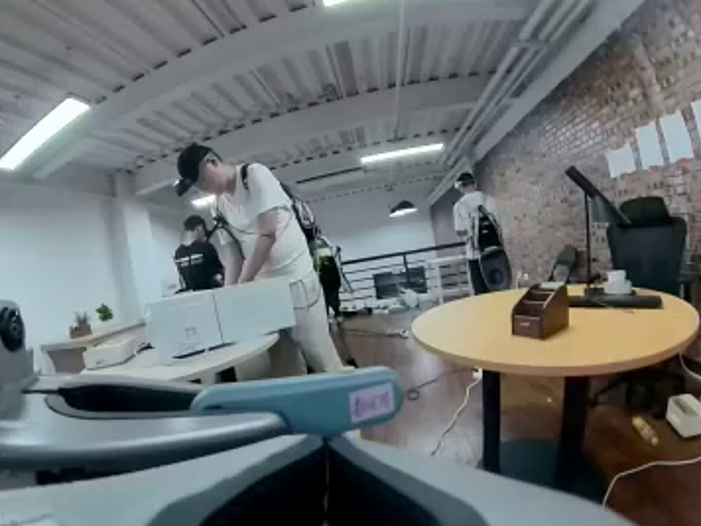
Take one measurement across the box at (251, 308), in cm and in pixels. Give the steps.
Physical size ≈ 34.5 cm
Endpoints: (219, 317), (290, 299)
Size in pixels = √((290 − 219)² + (317 − 299)²) = 73 px
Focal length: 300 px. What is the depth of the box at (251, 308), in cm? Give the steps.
Depth = focal length × physical size / size in pixels = 300 × 34.5 / 73 = 141.8 cm
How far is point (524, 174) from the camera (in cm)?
329.7
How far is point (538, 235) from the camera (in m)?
3.270
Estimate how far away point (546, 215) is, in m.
3.001
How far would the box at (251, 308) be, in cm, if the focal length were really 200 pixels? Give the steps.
Depth = focal length × physical size / size in pixels = 200 × 34.5 / 73 = 94.5 cm
